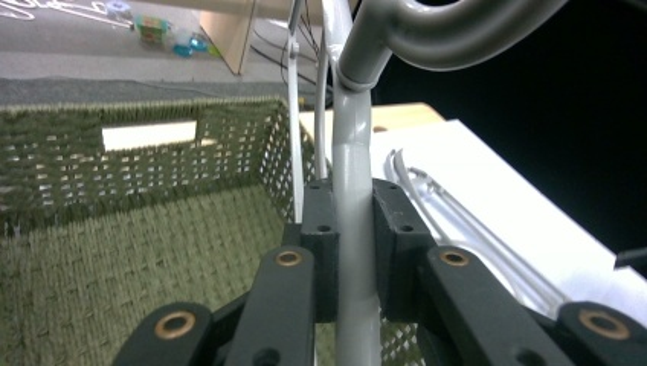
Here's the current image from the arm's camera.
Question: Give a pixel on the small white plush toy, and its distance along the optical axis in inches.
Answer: Can't see any small white plush toy.

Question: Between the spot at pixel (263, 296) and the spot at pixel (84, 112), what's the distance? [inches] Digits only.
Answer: 10.7

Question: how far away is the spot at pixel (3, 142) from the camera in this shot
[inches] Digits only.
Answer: 9.4

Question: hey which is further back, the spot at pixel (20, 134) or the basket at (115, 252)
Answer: basket at (115, 252)

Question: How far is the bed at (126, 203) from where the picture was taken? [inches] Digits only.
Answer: Not in view.

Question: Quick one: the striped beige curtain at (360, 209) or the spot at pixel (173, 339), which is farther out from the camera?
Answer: Not in this picture.

